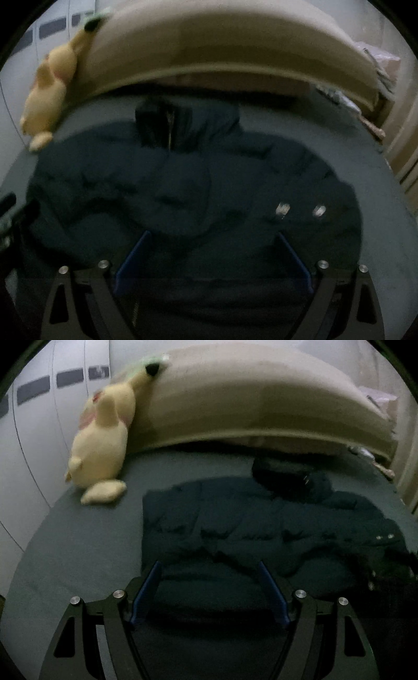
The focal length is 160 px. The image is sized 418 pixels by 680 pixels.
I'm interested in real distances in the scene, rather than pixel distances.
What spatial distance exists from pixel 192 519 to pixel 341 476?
0.510m

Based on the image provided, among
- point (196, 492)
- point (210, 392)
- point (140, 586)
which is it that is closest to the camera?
point (140, 586)

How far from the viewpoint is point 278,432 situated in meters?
0.380

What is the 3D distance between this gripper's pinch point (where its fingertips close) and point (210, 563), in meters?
0.019

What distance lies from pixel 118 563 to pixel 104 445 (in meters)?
0.257

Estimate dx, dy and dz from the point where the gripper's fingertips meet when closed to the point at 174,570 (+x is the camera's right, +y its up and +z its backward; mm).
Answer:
(-31, -13, -11)

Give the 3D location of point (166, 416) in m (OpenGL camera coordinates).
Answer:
(-0.125, 0.309, -0.395)

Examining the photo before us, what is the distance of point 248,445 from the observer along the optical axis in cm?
46.1

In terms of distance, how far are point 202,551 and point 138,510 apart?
165 millimetres

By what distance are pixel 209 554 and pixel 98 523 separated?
0.737 ft

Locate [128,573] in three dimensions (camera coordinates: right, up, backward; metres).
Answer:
(-0.103, -0.069, -0.180)

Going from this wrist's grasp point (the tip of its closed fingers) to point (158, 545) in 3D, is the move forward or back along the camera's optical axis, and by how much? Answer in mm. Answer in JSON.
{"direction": "forward", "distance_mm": 30}

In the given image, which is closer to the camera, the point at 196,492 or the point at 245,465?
the point at 196,492

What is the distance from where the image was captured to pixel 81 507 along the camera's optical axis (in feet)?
0.922

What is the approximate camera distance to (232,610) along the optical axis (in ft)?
0.361

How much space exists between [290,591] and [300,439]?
0.515 meters

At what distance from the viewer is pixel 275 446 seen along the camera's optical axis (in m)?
0.447

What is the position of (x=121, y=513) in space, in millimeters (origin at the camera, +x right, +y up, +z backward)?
(-157, 12, -260)

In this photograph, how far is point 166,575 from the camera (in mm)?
139

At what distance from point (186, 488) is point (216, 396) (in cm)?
30.4

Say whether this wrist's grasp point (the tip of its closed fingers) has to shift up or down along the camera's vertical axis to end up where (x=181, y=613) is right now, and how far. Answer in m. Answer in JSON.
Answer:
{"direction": "down", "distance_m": 0.043}

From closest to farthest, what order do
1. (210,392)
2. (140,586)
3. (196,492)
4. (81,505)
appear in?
(140,586)
(196,492)
(81,505)
(210,392)

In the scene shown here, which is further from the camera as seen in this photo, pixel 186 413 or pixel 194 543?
pixel 186 413

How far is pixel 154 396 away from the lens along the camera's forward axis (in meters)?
0.360

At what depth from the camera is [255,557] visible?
14.5 centimetres

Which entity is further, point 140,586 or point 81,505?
point 81,505

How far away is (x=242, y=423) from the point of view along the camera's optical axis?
1.260ft
